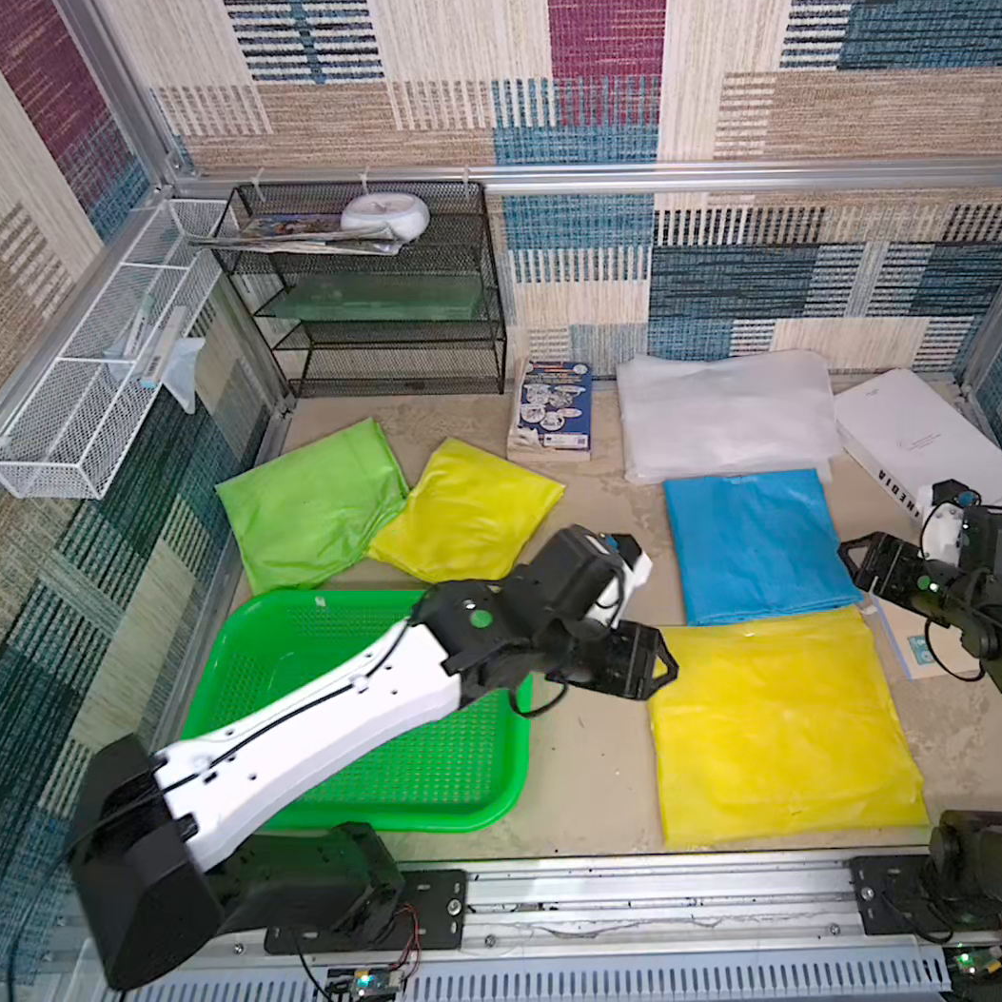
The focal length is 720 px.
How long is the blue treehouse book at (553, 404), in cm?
17.8
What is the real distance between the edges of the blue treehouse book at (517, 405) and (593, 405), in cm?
12.3
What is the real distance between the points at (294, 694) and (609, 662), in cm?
27.4
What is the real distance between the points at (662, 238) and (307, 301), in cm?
50.9
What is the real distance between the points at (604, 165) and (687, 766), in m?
0.762
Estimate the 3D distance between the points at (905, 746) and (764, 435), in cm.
46.0
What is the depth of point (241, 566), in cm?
100.4
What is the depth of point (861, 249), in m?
1.089
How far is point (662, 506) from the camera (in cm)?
106.8
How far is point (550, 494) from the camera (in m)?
1.064
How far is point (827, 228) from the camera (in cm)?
105.4
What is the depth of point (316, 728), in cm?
45.7
